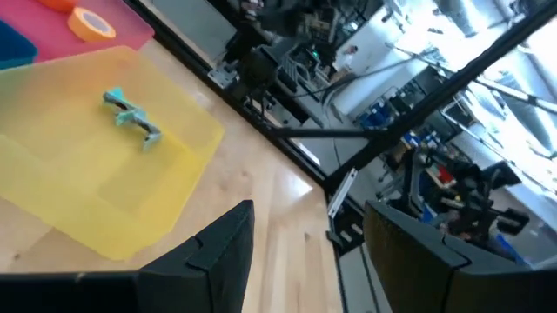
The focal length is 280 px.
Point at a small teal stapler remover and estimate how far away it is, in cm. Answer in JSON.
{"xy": [130, 114], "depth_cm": 37.4}
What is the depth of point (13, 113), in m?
0.272
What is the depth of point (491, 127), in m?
4.072
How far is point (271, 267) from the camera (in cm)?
41.9
